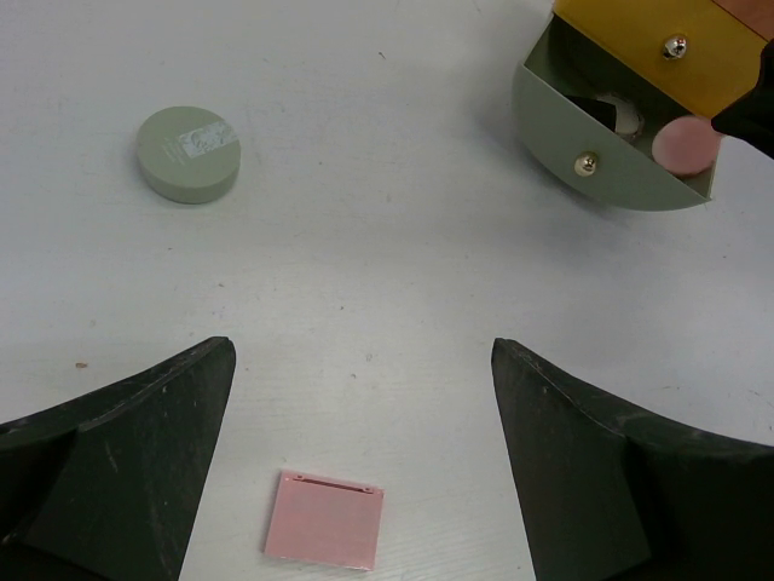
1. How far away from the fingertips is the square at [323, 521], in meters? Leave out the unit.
0.215
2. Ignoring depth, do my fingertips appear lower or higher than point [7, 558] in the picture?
higher
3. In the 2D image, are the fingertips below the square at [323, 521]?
no
